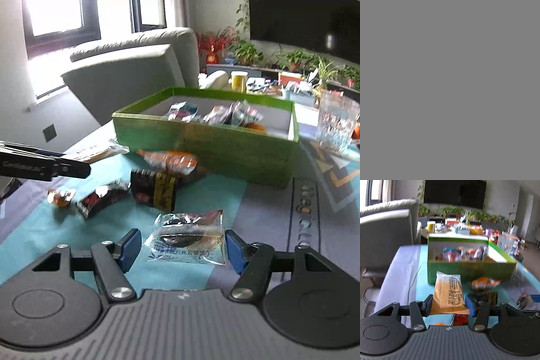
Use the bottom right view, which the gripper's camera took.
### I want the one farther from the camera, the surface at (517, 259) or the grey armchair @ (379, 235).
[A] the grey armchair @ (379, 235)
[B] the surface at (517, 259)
B

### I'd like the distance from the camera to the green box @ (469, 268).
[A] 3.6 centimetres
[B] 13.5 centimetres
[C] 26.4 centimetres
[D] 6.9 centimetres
C

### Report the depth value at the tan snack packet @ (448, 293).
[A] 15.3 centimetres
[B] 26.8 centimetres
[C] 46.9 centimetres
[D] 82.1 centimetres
A

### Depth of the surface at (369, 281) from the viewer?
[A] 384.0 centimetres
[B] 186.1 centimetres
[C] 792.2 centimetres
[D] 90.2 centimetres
D

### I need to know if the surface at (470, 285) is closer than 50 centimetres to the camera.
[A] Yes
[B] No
A

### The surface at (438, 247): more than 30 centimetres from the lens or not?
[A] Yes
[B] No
A

